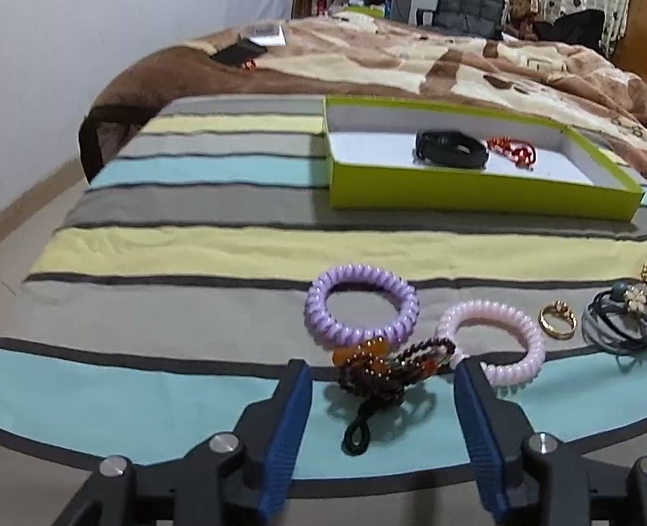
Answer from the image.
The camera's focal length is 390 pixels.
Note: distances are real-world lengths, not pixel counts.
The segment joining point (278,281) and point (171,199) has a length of 116 millimetres.
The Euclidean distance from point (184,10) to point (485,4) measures 1818 millimetres.
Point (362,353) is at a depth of 146 millimetres.
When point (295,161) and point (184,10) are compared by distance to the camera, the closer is point (295,161).
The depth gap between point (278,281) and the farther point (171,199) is 58 millimetres.
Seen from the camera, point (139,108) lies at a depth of 677 millimetres.
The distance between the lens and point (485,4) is 1936 millimetres.
